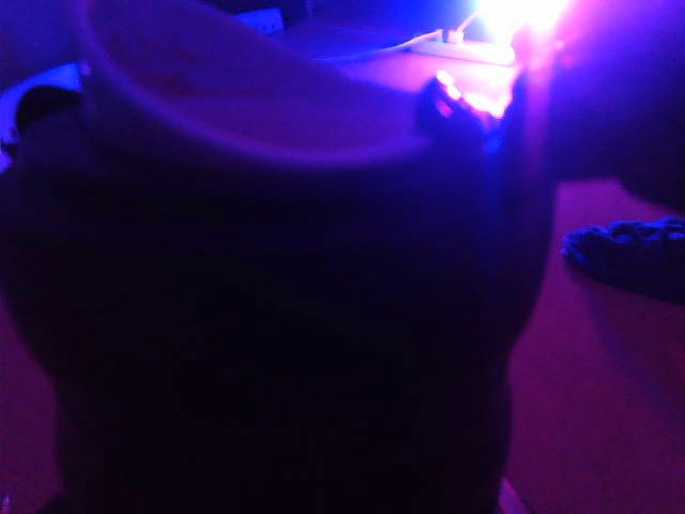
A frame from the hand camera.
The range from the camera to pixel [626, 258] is 19 inches.
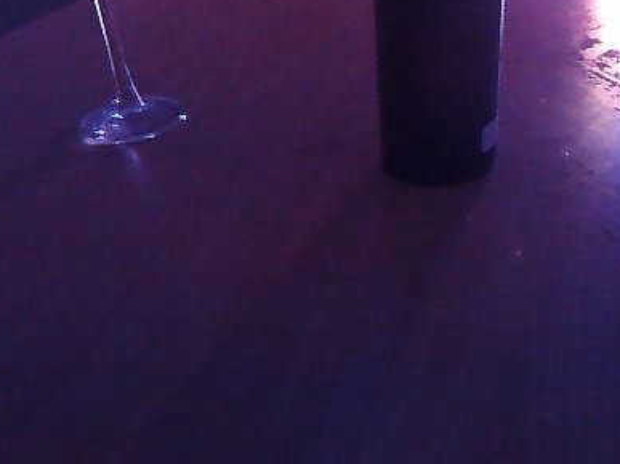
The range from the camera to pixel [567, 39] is 20 inches.
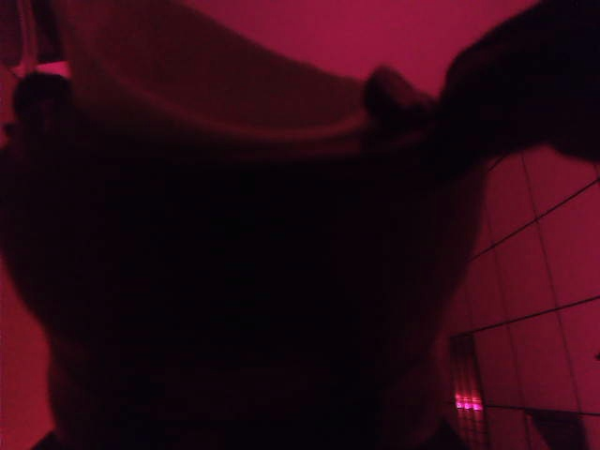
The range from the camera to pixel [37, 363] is 20 inches.
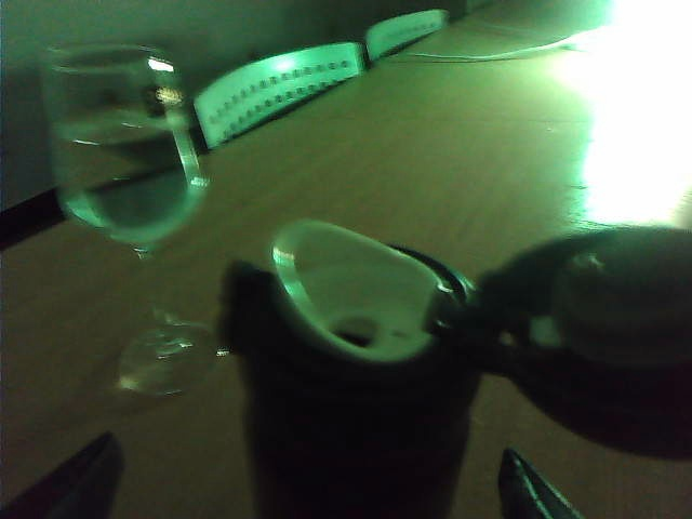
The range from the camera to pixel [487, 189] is 23 inches.
